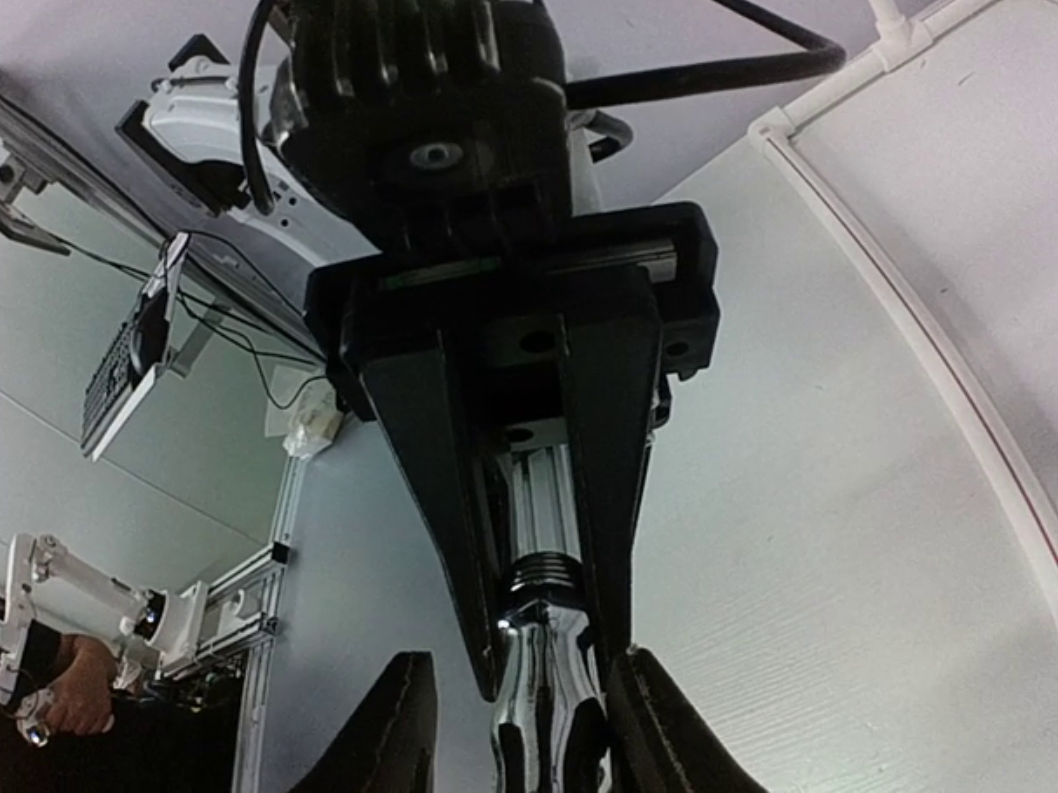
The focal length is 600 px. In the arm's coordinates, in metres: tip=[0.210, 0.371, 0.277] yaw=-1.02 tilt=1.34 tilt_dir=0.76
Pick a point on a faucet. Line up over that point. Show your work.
Faucet: pixel (548, 708)
Spot straight below the gripper: (542, 679)
Error right in the picture: about 0.002 m
Error up in the picture: about -0.006 m
Picture right, in the arm's axes = (cos(yaw), sin(yaw)) = (cos(-1.02), sin(-1.02)) = (0.523, -0.852)
Picture up, in the arm's axes = (-sin(yaw), cos(yaw)) = (0.852, 0.523)
Move = error right * picture right + error up * picture up = 0.002 * (0.523, -0.852) + (-0.006) * (0.852, 0.523) = (-0.004, -0.005) m
New position = tip + move = (0.210, 0.371) + (-0.004, -0.005) = (0.206, 0.366) m
Distance to move = sqrt((-0.004)^2 + (-0.005)^2) = 0.006 m
Lined up already (within 0.02 m)? 0.006 < 0.02, so yes
